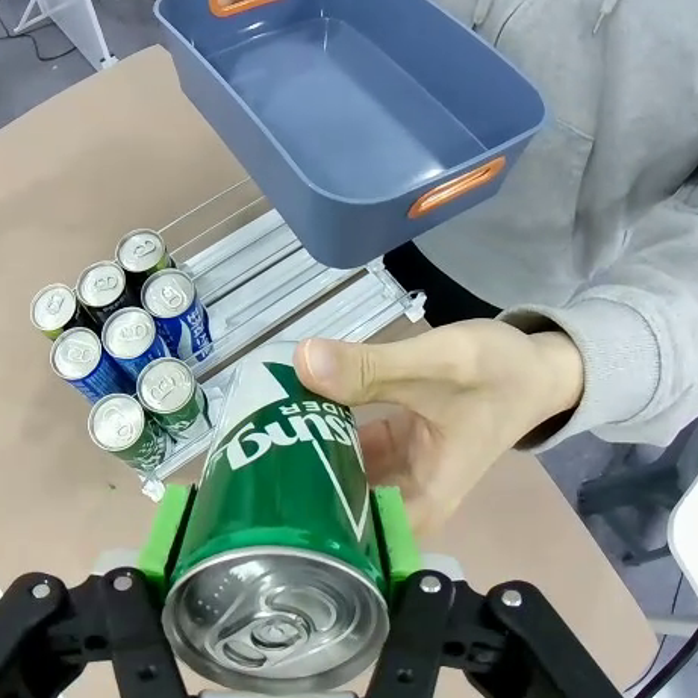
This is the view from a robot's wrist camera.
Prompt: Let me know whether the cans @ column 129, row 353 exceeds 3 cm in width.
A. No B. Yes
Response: B.

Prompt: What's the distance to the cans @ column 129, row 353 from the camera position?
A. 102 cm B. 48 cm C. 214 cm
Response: B.

